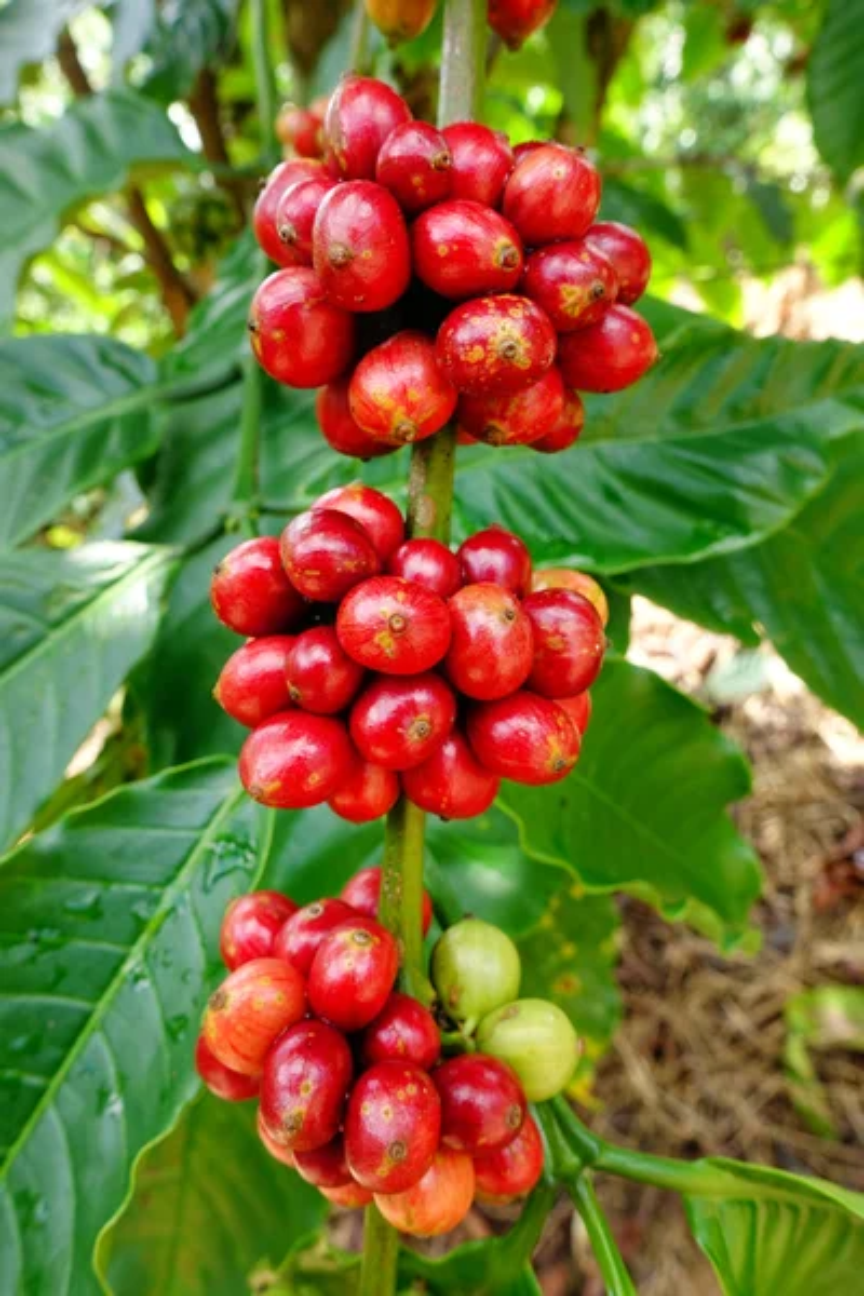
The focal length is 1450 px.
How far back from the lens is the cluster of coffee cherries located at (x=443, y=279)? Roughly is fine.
15 cm
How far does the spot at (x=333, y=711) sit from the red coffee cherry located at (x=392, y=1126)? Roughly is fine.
4 cm
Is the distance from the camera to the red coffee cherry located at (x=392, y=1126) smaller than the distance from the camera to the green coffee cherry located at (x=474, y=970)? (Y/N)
Y
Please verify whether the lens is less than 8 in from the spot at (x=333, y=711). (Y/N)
Y
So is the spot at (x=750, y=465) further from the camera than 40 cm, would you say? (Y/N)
N
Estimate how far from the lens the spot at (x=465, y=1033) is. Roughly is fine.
18 cm
